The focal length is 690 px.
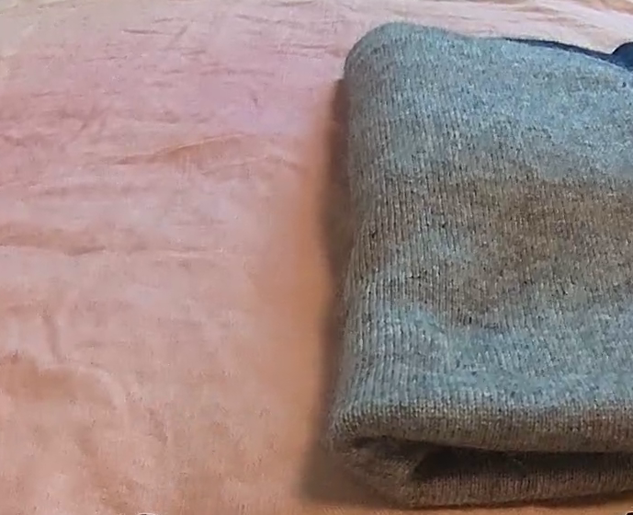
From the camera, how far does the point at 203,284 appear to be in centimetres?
21.4

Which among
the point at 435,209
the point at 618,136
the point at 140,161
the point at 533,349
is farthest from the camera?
the point at 140,161

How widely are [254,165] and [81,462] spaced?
15.5 centimetres

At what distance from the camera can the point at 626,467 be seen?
5.38 inches

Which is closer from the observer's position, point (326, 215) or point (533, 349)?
point (533, 349)

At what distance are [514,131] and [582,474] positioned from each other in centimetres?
11.2

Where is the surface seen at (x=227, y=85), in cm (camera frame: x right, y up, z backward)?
(-4.9, 9.4, -36.5)

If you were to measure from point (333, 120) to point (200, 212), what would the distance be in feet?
0.308

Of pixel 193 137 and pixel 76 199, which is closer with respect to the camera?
pixel 76 199

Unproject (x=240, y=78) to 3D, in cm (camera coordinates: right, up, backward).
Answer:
(-4.3, 9.9, -37.2)

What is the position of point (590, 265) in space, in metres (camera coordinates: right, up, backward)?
(0.073, -0.001, -0.176)

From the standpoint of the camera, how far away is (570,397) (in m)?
0.133

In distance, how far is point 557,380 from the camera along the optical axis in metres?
0.141

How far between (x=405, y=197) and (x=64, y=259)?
12.1 centimetres

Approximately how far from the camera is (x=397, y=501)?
0.467 ft

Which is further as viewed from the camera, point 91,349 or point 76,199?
point 76,199

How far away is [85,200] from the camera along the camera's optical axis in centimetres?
26.4

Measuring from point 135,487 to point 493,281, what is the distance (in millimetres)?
102

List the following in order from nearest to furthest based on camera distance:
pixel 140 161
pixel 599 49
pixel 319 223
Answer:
pixel 319 223
pixel 140 161
pixel 599 49

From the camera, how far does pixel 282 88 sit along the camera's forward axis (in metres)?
0.355

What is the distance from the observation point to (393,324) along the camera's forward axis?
154 millimetres

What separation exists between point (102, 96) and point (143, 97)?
0.092 feet

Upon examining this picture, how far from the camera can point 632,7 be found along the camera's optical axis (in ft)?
1.673
